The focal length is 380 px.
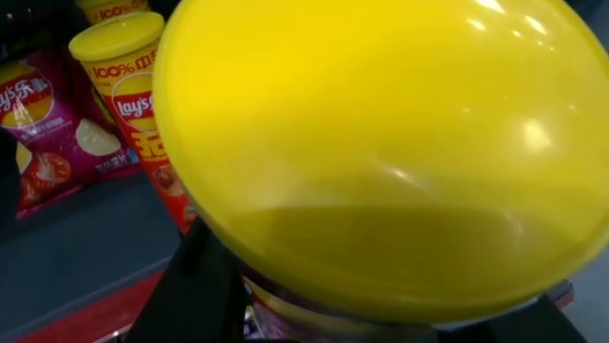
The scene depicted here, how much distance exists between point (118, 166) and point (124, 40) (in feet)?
0.852

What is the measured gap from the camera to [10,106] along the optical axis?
41.8 centimetres

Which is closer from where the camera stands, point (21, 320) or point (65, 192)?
point (21, 320)

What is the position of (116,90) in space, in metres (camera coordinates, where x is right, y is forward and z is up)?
(-0.139, 0.275, 0.059)

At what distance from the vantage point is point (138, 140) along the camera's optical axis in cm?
30.3

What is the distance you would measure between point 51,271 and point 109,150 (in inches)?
6.13

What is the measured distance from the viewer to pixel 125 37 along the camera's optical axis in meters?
0.264

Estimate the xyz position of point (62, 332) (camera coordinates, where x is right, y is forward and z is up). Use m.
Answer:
(-0.220, 0.334, -0.146)

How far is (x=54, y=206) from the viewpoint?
1.519 ft

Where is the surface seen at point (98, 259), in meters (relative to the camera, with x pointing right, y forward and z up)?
(-0.213, 0.383, -0.091)

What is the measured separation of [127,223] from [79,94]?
0.187 m

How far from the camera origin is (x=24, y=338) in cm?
33.1

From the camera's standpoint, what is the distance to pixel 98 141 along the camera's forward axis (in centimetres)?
45.8

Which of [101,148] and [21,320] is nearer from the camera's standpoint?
[21,320]

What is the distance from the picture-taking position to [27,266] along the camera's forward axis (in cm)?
39.4

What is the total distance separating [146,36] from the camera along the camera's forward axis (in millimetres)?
262

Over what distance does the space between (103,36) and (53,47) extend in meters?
0.247

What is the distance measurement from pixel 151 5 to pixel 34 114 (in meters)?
0.212

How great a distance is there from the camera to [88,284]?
0.360 m

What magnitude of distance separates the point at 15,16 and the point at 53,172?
20.1 cm
